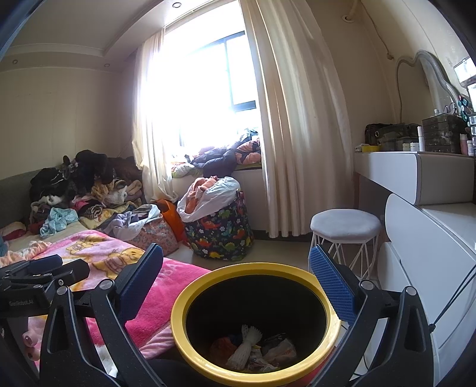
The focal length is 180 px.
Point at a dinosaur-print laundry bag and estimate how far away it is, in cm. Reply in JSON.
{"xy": [222, 234], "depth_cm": 126.2}
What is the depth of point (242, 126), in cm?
222.8
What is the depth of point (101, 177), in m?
1.447
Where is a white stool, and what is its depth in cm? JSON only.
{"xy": [339, 226], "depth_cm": 68.6}
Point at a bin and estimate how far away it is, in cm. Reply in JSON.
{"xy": [276, 299], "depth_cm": 33.8}
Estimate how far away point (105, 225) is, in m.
1.404
